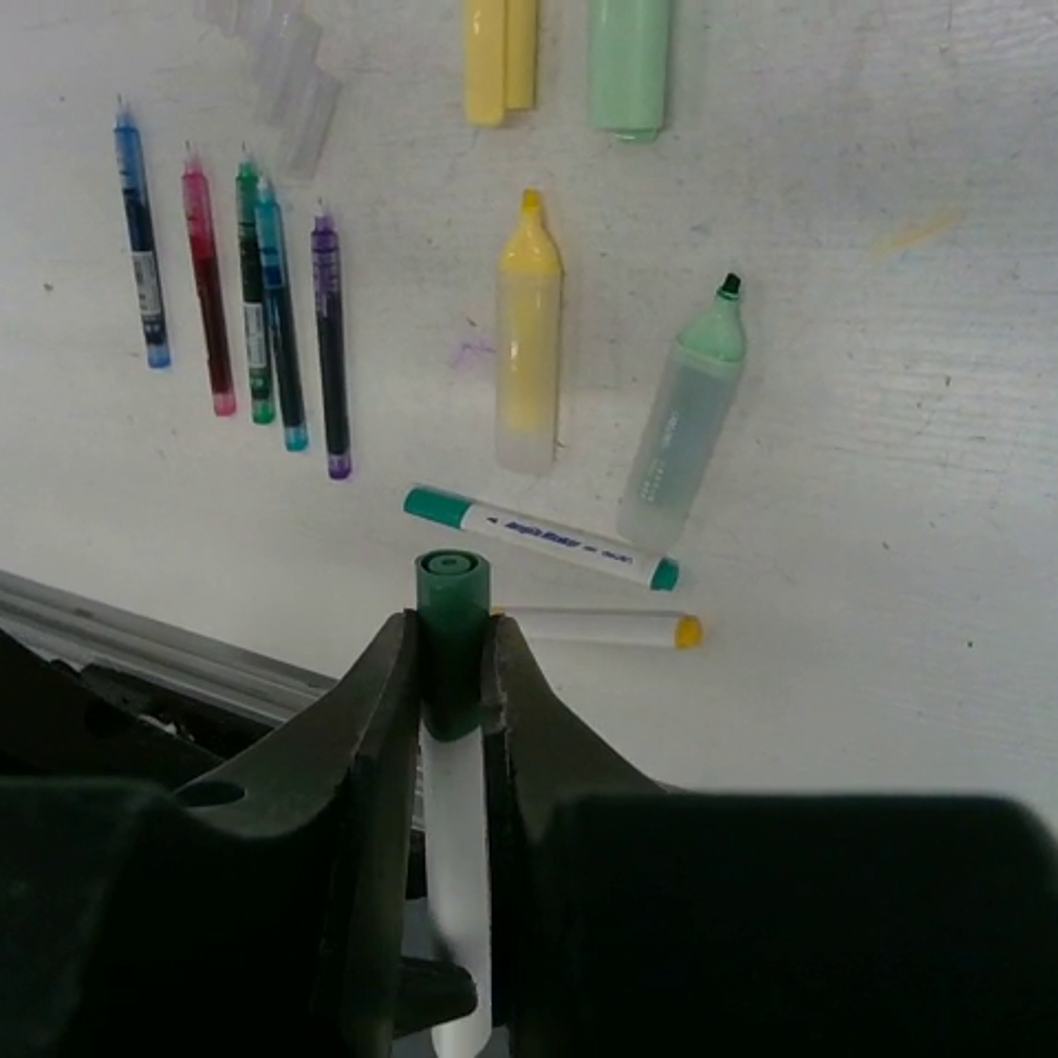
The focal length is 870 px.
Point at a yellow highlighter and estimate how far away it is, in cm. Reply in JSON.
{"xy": [527, 292], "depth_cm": 30.1}
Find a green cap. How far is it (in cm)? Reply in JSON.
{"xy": [430, 505], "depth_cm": 37.6}
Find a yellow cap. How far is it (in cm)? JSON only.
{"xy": [691, 629], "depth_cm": 33.7}
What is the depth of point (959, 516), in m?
0.273
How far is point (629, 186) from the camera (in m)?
0.282
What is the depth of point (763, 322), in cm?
27.9
